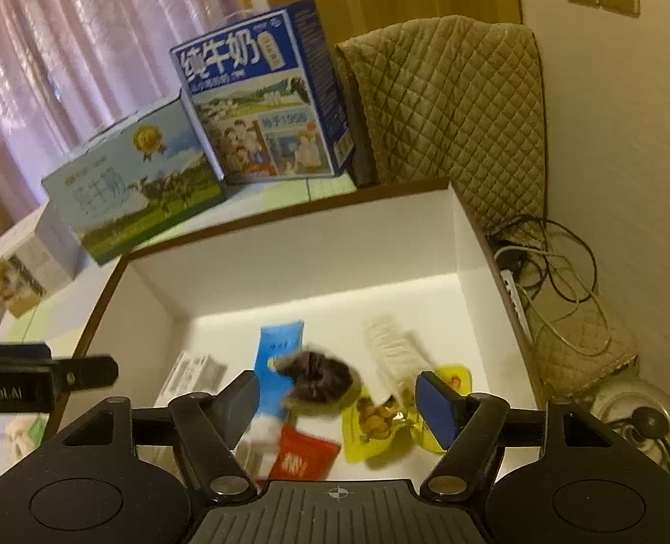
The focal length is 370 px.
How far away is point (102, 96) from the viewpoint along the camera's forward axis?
1.152 m

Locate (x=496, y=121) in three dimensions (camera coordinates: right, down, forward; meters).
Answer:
(0.322, -0.305, 0.654)

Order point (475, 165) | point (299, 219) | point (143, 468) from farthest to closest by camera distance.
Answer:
point (475, 165)
point (299, 219)
point (143, 468)

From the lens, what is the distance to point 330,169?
56.3 cm

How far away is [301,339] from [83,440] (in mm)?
300

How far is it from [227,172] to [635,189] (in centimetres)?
73.4

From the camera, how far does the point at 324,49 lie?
487 mm

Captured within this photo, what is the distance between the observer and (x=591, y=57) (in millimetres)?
458

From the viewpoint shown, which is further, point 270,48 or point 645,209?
point 645,209

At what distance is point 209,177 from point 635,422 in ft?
2.278

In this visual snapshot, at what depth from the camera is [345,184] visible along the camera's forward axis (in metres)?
0.551

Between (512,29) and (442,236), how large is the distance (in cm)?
55.2

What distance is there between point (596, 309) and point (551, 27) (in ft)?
1.889

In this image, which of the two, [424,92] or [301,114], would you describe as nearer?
[301,114]

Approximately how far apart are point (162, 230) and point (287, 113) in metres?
0.290

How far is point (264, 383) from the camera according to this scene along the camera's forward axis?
0.322m

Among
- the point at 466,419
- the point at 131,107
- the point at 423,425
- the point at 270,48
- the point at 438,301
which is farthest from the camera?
the point at 131,107

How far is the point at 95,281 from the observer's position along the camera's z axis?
1.817 feet

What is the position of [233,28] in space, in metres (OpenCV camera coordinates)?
(-0.142, -0.343, 0.427)

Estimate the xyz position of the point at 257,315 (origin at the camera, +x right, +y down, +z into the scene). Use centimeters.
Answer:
(-8.5, 4.7, 40.0)

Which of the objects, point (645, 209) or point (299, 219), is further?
point (645, 209)

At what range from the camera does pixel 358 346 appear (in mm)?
341

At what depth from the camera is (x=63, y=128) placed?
115.1 cm
